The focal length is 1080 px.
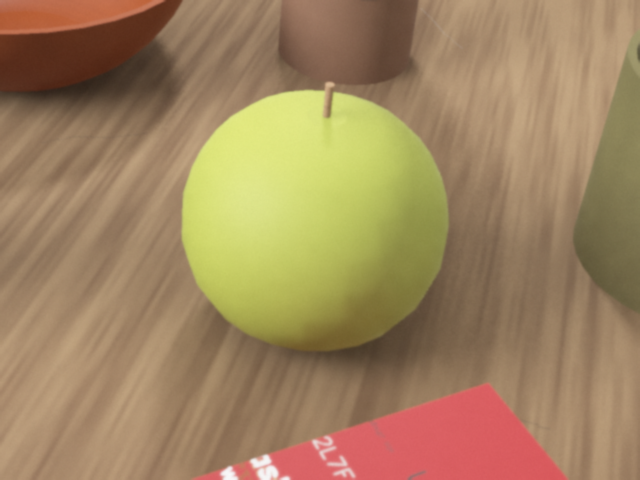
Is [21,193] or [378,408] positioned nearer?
[378,408]

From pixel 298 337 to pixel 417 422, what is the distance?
74mm

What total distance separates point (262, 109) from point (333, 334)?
68mm

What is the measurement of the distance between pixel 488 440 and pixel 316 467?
0.129 ft

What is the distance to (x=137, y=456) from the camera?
0.980ft

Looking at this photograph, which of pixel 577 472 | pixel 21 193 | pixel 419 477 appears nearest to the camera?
pixel 419 477

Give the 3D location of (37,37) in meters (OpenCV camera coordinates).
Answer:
(-0.101, -0.072, 0.386)

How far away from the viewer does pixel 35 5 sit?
49.1cm

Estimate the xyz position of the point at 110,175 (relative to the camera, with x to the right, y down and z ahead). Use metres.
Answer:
(-0.077, -0.024, 0.401)

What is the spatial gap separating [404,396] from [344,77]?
0.18 metres

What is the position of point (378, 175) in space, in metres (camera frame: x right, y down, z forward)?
(0.016, -0.018, 0.296)

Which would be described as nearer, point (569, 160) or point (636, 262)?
point (636, 262)

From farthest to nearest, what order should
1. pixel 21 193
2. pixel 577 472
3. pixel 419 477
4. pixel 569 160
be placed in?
pixel 569 160
pixel 21 193
pixel 577 472
pixel 419 477

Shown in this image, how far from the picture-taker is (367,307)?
0.989ft

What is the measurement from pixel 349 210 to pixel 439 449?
0.08 m

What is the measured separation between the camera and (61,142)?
16.34 inches

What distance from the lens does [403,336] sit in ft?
1.14

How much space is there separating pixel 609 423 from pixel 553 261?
0.251 feet

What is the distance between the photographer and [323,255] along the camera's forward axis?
290 millimetres

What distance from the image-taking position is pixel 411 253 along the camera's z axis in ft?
0.99

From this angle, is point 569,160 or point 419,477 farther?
point 569,160

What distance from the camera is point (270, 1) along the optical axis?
52.6cm

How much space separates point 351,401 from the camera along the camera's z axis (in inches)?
12.68
